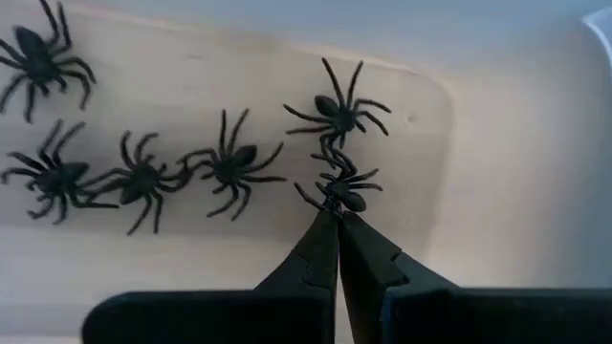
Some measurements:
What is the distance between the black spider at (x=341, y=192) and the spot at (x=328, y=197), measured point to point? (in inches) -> 0.2 in or so.
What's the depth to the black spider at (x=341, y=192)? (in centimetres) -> Roughly 10.6 cm from the viewpoint.
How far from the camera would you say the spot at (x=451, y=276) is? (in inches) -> It's roughly 4.8 in from the lens.
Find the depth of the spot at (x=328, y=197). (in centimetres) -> That's 10.8 cm.
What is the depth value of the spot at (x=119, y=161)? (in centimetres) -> I'd say 9.8 cm.
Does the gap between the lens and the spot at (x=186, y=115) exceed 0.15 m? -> No.
